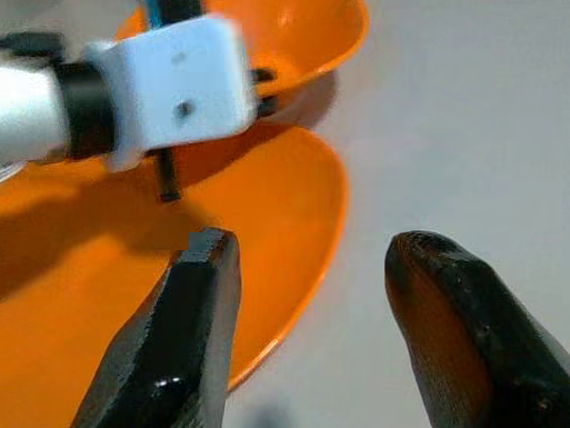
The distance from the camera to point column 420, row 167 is 23.9 cm.
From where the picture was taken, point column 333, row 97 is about 30.4 cm away.
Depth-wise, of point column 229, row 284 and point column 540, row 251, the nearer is point column 229, row 284.
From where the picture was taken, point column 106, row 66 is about 18.9 cm away.
